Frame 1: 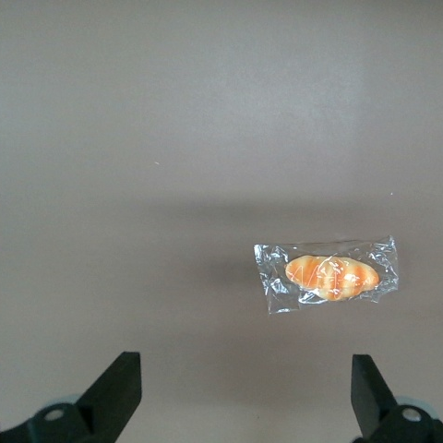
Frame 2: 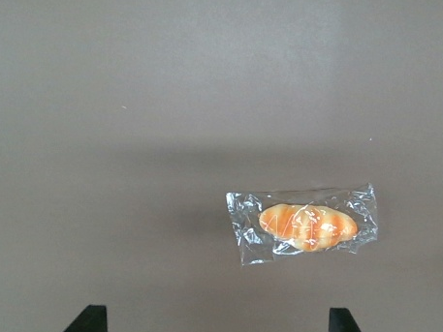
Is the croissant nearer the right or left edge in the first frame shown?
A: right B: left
A
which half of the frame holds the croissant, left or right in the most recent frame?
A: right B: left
A
